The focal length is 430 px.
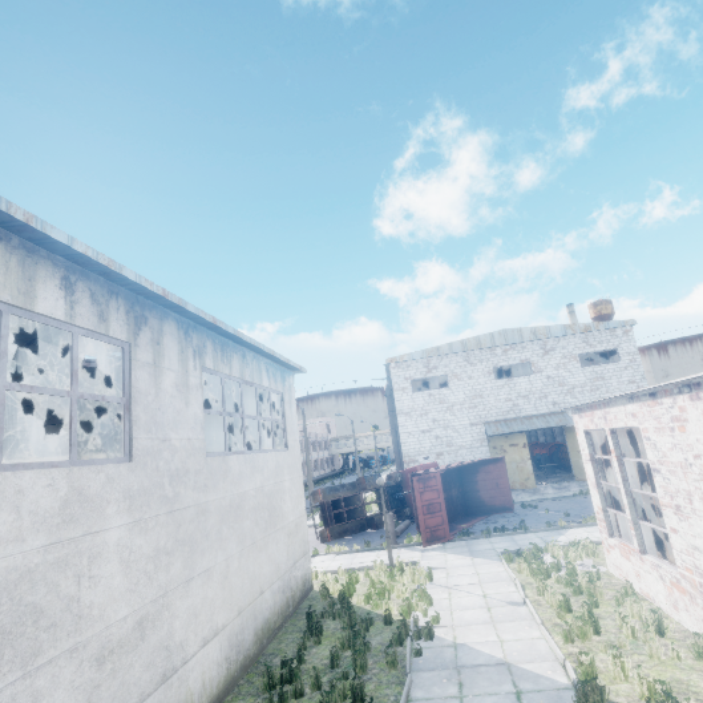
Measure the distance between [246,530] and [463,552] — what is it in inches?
401

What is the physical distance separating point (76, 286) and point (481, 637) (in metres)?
11.0

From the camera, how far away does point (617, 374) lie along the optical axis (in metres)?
30.6

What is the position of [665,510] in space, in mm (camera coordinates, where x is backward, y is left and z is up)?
(-8789, -6772, -3451)

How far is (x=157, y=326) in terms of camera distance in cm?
872

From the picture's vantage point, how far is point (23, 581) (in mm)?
5247

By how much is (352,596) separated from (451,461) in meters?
19.2

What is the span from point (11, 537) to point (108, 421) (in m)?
14.1

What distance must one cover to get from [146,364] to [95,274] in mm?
1826

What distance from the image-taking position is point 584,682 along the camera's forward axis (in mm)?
6469

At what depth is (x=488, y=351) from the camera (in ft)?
107

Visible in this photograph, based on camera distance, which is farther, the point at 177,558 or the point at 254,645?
the point at 254,645

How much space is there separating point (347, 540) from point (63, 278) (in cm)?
2027

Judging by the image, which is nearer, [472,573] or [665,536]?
[665,536]

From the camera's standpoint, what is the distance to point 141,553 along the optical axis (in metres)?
7.23

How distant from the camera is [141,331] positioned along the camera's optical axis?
8.20 m

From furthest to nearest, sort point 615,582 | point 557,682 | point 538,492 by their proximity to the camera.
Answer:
1. point 538,492
2. point 615,582
3. point 557,682

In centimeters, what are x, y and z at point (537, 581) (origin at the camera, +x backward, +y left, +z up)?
(-1192, -538, -663)

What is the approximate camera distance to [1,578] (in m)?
5.02

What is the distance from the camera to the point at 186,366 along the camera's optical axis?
9.53m

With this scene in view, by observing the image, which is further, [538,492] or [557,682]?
[538,492]

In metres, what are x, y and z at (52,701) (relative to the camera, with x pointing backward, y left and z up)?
(-5.34, 3.61, -4.25)

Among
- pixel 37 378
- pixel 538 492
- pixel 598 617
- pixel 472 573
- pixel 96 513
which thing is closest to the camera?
pixel 96 513
